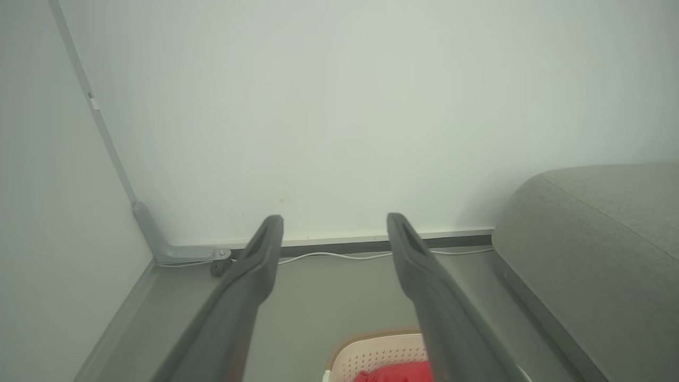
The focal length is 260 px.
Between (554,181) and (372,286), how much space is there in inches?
20.02

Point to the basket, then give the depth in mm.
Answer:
[379,350], 457 mm

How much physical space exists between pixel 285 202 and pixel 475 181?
22.07 inches

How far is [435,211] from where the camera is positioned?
0.804 m

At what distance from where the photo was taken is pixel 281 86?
0.570 m

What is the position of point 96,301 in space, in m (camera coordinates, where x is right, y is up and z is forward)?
(-0.522, -0.212, 0.519)

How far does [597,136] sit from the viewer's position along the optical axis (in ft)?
2.321

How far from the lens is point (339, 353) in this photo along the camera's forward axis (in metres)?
0.417

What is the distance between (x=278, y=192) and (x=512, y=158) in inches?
26.33

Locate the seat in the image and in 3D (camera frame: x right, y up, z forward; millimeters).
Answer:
[599, 234], at (456, -57, 434)

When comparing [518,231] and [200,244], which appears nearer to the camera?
[518,231]

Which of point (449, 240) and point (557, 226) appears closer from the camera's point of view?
point (557, 226)

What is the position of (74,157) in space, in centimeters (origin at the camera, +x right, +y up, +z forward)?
(-52.5, 8.6, 47.5)

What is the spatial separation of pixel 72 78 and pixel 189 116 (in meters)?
0.216

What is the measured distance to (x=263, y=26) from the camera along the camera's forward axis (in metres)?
0.504

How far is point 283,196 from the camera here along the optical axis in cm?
72.2

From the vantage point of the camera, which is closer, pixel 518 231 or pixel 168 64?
pixel 168 64

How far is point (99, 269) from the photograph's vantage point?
0.533 metres

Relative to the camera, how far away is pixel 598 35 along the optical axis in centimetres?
55.7
